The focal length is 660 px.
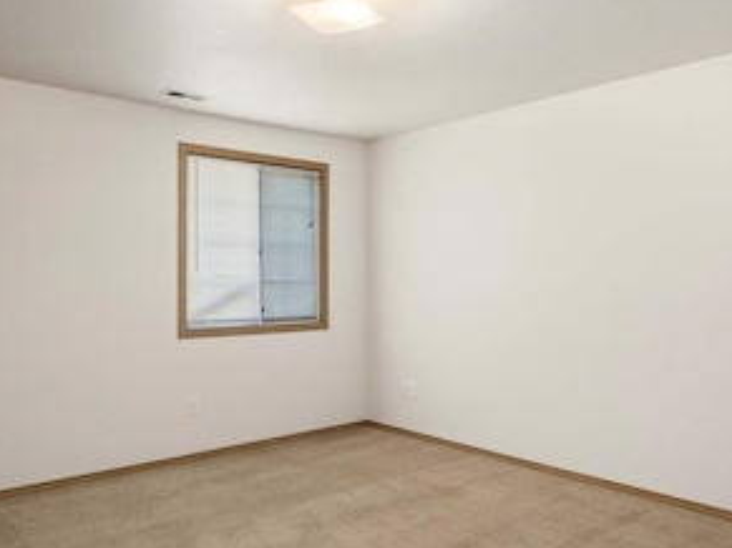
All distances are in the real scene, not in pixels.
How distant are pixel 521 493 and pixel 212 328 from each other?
2377 mm

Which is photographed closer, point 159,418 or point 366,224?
point 159,418

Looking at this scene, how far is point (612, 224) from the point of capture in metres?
4.28

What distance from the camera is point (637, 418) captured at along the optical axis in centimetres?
417

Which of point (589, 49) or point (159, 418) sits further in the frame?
point (159, 418)

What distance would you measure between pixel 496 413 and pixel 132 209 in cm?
295

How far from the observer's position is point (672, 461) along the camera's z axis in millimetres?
4027

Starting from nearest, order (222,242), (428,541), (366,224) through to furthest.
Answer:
(428,541) → (222,242) → (366,224)

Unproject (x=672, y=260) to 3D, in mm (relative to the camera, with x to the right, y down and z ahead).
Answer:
(1740, -83, 4032)

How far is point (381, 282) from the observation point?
5.79 meters

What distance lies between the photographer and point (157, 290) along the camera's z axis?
14.6ft

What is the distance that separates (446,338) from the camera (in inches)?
207

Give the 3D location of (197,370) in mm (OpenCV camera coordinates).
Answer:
(-1238, 697, 4664)

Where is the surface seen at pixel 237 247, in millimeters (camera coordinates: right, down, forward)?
(-1027, -208, 5068)

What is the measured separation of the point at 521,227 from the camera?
4.75 metres

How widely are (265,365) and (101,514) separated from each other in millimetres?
1828

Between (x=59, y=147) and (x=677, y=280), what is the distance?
3804 mm

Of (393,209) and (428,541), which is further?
(393,209)

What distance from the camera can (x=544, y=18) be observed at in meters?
3.18

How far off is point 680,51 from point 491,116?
1450 mm

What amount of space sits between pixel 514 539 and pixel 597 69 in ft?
8.70

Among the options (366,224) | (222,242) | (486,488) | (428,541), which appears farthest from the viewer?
(366,224)

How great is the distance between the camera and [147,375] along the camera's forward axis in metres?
4.39
